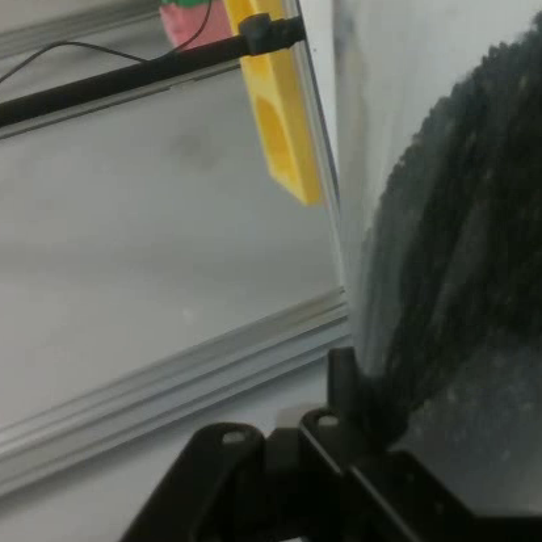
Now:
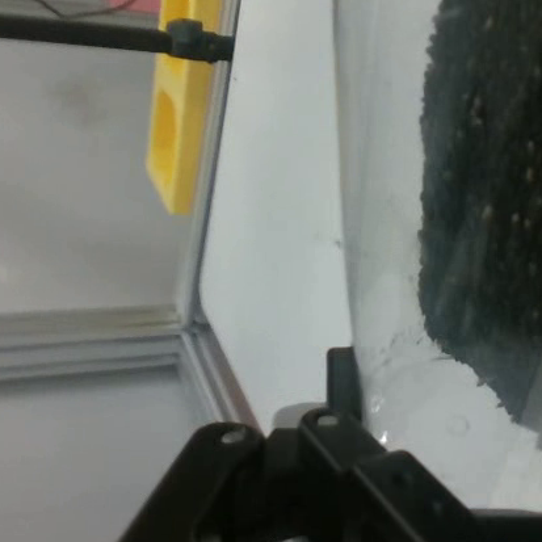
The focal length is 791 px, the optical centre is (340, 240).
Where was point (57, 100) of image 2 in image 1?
[175, 152]
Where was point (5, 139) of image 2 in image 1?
[145, 201]
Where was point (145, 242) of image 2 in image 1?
[293, 245]
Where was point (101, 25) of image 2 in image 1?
[184, 52]
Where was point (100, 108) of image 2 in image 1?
[213, 145]
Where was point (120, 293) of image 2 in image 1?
[288, 296]
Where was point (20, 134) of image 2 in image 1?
[155, 192]
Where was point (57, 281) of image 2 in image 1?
[231, 304]
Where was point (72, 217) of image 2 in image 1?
[224, 245]
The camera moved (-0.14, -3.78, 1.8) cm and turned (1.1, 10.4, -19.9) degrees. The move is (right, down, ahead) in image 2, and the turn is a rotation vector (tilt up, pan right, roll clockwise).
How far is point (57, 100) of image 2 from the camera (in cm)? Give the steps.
Same point in image 1: (175, 152)
Lens distortion: small
Without the rotation = (175, 152) rotated by (-1.1, -10.4, 19.9) degrees = (61, 84)
Disparity in y = 84 - 100 = -16 px
Pixels from centre = 84 - 240 = -156 px
Depth = (focal length · move down - pixels from centre · move ahead) / disparity = (791 · (-3.78) - (-156) · 1.8) / (-16) = (-2989.98 - (-280.8)) / (-16) = -2709.18 / (-16) = 169.3 cm
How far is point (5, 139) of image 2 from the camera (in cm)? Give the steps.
Same point in image 1: (145, 201)
Lens distortion: small
Without the rotation = (145, 201) rotated by (-1.1, -10.4, 19.9) degrees = (12, 120)
Disparity in y = 120 - 139 = -19 px
Pixels from centre = 120 - 240 = -120 px
Depth = (focal length · move down - pixels from centre · move ahead) / disparity = (791 · (-3.78) - (-120) · 1.8) / (-19) = (-2989.98 - (-216)) / (-19) = -2773.98 / (-19) = 146.0 cm
